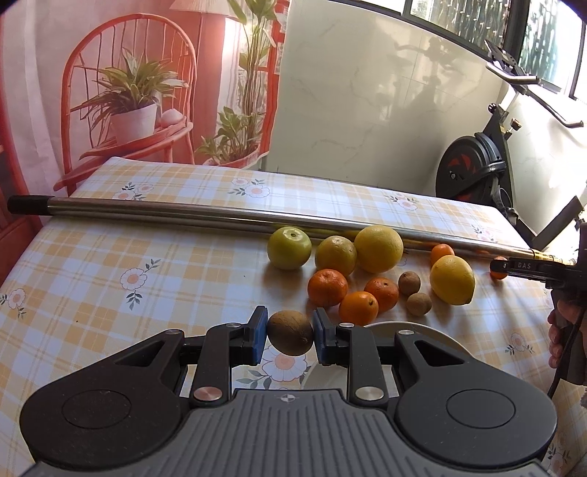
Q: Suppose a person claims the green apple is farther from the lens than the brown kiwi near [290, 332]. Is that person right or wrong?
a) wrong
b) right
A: b
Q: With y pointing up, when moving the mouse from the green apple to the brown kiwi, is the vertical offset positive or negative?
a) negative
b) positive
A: a
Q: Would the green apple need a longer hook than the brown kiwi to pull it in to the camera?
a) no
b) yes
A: b
